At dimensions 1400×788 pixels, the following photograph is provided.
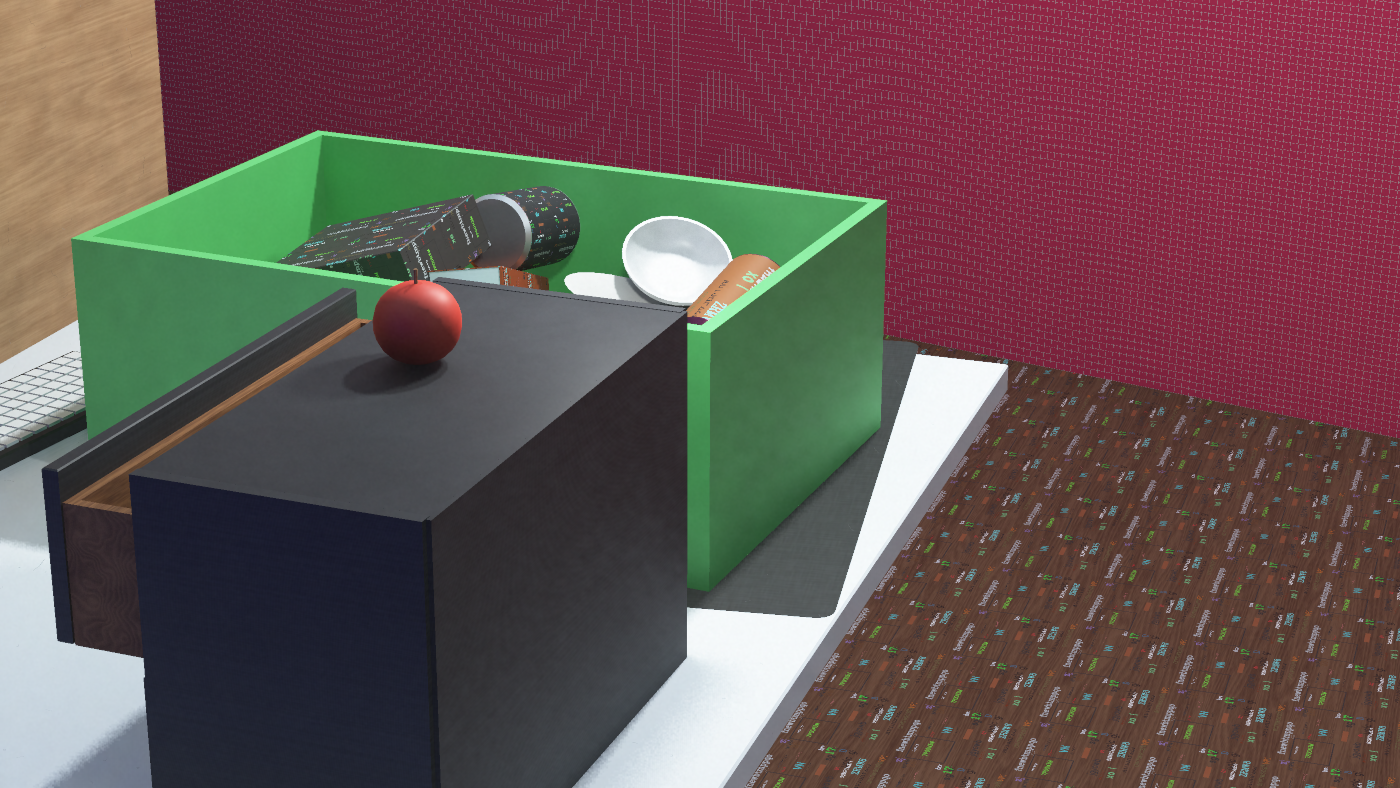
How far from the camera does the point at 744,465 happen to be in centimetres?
210.7

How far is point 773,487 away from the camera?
217.7cm

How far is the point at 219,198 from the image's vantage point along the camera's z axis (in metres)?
2.401

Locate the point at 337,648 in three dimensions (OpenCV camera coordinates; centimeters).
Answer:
(-21.9, 15.3, 155.9)

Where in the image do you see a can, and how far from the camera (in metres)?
[528,228], 2.328 metres

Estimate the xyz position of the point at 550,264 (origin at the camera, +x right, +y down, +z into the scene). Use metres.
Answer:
(-0.144, -0.125, 2.492)

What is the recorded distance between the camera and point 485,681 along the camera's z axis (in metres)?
1.614

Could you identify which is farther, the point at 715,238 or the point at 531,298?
the point at 715,238

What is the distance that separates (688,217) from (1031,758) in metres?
1.376

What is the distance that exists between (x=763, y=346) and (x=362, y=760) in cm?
64.3

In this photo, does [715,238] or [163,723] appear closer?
[163,723]

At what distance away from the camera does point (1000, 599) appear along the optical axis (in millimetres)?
4006

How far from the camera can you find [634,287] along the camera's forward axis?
7.635 feet

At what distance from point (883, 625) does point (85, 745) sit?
86.92 inches

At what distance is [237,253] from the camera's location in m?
2.442

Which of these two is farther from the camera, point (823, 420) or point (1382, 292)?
point (1382, 292)

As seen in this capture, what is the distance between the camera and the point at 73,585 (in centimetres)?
164.1

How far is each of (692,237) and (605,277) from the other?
0.320 ft
